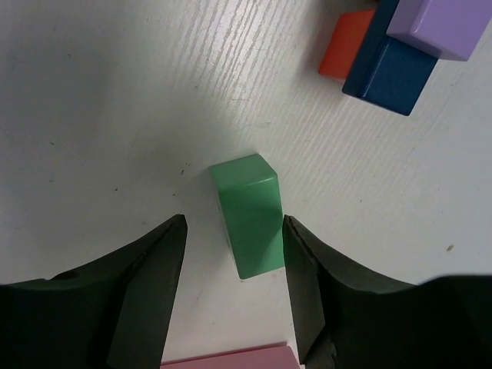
Operator: If the purple block at pixel (447, 28) got shoved toward the green block at pixel (247, 182), would it move to the right from the camera's view?
Robot: no
Operator: A pointer held at the purple block at pixel (447, 28) should indicate the green block at pixel (247, 182). Which way in the image does it aim horizontally, left or right?
Robot: left
